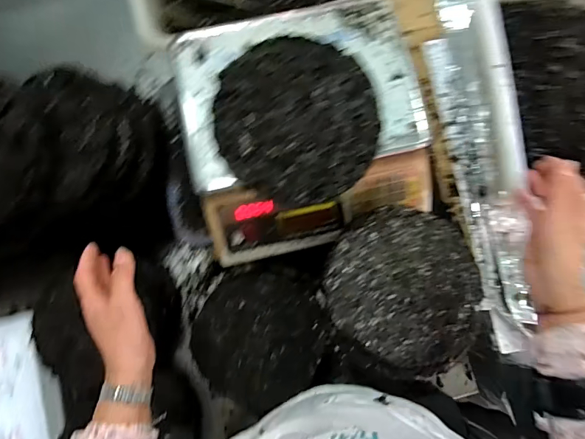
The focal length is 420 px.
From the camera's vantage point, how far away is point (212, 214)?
1.963ft

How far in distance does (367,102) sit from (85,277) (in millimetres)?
395

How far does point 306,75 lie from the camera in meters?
0.52

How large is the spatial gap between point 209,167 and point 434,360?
389mm

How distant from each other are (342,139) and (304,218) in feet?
0.51

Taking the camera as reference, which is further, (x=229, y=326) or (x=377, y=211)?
(x=229, y=326)

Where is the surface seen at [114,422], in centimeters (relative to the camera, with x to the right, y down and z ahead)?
(-17.1, 19.6, 40.1)

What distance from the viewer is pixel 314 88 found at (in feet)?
1.69

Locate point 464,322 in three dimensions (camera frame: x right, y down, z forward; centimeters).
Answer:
(22.7, 13.6, 54.3)

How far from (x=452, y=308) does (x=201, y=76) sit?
0.47 m

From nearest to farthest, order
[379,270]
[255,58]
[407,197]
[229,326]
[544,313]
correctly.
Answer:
[544,313] → [255,58] → [379,270] → [407,197] → [229,326]

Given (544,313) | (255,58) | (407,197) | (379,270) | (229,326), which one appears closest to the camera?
(544,313)

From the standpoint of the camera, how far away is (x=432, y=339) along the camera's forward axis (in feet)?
1.76

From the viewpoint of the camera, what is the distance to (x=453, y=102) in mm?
679

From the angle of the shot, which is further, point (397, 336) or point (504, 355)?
point (504, 355)

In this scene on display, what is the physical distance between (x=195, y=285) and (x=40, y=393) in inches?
12.94

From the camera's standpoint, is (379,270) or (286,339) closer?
(379,270)

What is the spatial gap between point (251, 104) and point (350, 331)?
31.5 cm

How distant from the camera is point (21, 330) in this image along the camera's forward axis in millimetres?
766

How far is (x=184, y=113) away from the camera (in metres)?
0.58

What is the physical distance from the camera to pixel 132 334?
43.3 cm

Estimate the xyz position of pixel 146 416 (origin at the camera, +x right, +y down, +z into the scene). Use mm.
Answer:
(-151, 204, 430)

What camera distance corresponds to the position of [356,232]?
1.879ft
